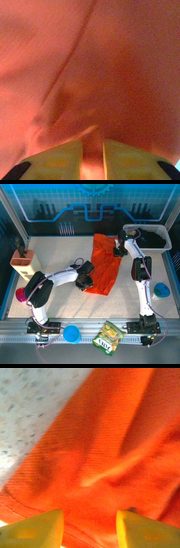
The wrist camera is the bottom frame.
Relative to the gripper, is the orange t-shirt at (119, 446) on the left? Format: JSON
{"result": false}
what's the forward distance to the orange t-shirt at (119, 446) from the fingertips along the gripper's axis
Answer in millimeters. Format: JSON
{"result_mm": 36}
